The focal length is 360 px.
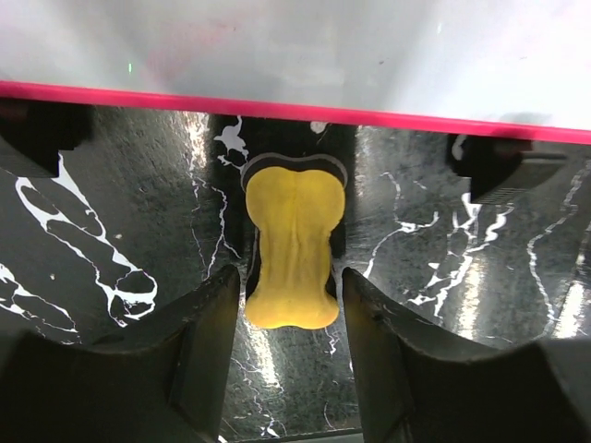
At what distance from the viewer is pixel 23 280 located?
15.6 centimetres

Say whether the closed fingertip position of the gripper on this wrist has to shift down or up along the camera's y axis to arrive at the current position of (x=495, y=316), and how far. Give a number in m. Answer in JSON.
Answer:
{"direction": "down", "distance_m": 0.027}

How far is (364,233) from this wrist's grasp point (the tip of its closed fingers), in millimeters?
34

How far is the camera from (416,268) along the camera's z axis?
0.530ft

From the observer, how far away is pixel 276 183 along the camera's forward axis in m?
0.123

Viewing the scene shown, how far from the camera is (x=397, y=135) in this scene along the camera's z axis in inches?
5.08

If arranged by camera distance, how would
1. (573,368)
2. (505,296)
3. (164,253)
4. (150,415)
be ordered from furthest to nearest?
(505,296)
(164,253)
(150,415)
(573,368)

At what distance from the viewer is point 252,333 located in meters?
0.179

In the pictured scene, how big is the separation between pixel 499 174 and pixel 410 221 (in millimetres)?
45

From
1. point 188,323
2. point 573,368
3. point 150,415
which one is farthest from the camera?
point 188,323

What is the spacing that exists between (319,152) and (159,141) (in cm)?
5.7

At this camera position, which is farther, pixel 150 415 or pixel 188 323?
pixel 188 323

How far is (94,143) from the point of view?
0.126m

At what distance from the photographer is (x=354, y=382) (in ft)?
0.670

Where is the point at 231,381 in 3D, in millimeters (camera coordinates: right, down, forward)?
(-36, 87, 199)

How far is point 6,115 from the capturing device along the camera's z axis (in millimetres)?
94

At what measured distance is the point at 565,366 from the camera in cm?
3.2

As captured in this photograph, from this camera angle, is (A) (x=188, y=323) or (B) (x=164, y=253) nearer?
(A) (x=188, y=323)

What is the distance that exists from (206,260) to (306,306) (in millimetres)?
49

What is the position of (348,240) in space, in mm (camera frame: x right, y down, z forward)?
(22, 7, 152)

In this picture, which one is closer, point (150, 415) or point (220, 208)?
point (150, 415)

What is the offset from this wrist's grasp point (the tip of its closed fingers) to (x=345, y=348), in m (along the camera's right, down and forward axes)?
(0.028, 0.045, 0.039)

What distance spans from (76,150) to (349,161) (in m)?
0.098

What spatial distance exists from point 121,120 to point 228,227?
0.055m

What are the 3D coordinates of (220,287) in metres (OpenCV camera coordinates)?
(-0.024, 0.020, 0.114)

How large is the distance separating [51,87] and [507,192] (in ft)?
0.444

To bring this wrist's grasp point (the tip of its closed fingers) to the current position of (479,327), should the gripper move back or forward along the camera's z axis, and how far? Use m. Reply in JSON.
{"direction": "forward", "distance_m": 0.035}
